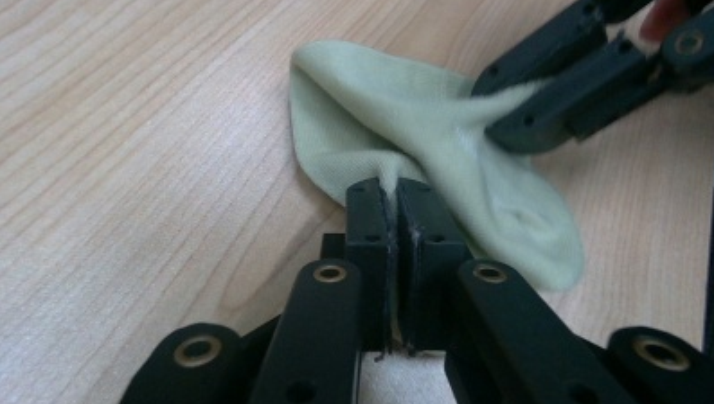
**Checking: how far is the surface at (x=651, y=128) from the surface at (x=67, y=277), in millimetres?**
208 millimetres

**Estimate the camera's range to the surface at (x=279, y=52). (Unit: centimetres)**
14.0 centimetres

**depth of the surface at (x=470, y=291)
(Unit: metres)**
0.064 metres

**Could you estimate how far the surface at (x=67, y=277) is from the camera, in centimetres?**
9.4 centimetres

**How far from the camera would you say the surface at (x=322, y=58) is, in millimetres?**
100 millimetres

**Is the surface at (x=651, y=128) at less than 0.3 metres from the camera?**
yep

